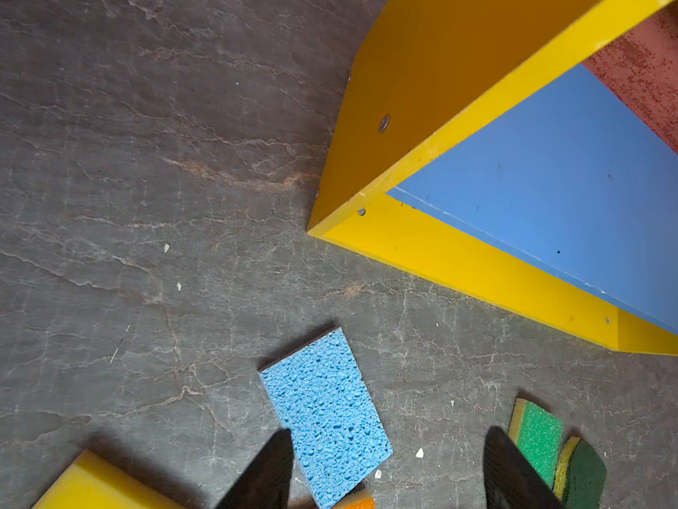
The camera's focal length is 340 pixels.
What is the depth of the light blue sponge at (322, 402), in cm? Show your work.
Real size ≈ 12.1 cm
Edges: (299, 349), (358, 483)
Size in pixels = √((358 - 299)² + (483 - 349)²) = 146 px
Distance from the camera = focal length × real size / size in pixels = 340 × 12.1 / 146 = 28.2 cm
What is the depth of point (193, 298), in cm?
26.3
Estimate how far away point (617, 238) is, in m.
0.310
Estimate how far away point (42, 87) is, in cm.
23.7
